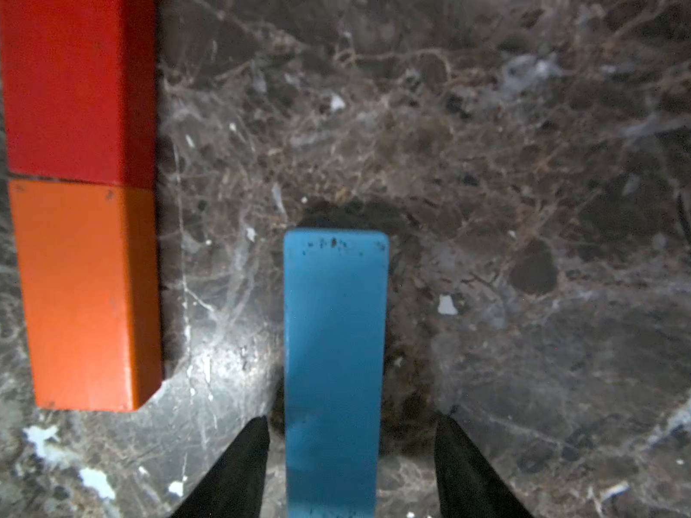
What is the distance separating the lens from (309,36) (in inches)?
3.30

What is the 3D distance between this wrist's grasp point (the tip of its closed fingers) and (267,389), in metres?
0.030

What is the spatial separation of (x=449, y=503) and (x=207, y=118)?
12.4 cm

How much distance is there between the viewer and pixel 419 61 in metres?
0.085

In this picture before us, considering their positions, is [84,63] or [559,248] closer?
[84,63]

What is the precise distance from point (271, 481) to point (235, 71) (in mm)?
128

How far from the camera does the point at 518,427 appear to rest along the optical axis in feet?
0.336

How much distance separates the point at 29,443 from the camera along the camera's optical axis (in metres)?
0.101

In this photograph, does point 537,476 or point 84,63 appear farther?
point 537,476

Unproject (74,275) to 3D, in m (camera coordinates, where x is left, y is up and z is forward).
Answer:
(0.074, -0.004, 0.079)

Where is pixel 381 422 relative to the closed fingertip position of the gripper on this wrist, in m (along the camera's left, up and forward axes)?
(-0.012, -0.001, 0.007)

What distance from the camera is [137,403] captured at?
0.279 ft

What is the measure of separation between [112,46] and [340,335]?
8.8 centimetres

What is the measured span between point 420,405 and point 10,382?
141 millimetres

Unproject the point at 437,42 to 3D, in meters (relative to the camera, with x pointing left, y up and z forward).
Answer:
(-0.026, 0.058, 0.084)

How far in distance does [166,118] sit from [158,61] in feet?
0.046

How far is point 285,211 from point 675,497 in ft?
0.574

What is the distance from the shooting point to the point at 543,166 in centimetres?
9.0

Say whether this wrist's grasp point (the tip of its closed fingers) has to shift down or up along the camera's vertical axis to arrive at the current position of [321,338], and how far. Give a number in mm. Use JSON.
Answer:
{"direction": "up", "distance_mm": 32}

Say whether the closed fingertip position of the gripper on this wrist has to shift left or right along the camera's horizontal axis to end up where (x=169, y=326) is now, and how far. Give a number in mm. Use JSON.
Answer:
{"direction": "left", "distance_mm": 59}

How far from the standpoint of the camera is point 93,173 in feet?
0.247

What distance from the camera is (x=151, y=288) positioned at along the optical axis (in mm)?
88

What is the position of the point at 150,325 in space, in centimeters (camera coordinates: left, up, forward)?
(6.0, -1.9, 8.9)

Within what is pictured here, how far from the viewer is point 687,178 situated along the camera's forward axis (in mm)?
91
